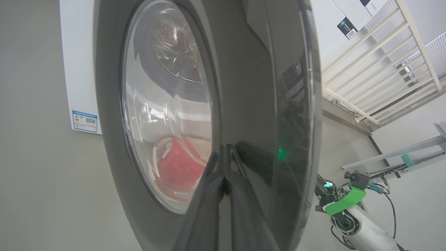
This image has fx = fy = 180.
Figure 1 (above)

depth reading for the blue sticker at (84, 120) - 51.4 cm
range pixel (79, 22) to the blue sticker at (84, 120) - 30.9 cm
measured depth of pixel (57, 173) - 53.0 cm
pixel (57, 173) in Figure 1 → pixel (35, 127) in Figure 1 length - 18.7 cm
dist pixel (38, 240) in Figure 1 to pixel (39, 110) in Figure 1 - 42.8 cm
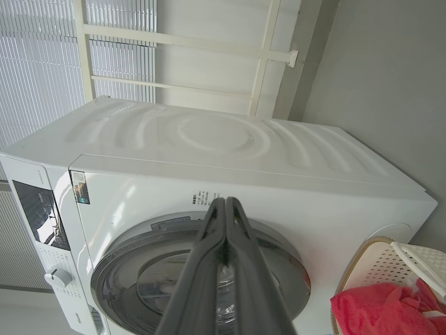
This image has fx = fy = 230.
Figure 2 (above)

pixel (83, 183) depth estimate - 38.5 cm
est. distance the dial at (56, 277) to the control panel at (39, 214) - 16.8 cm
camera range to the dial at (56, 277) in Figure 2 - 48.6 cm
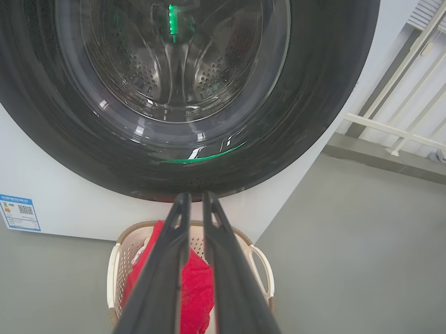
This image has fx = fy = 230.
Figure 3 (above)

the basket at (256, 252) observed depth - 48.7 cm
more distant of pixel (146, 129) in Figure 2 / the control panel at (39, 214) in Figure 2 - pixel (146, 129) in Figure 2
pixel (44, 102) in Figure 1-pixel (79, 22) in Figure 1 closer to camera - pixel (79, 22) in Figure 1
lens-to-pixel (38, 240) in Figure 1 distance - 42.8 cm
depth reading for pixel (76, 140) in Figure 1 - 60.8 cm
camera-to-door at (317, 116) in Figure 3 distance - 33.4 cm
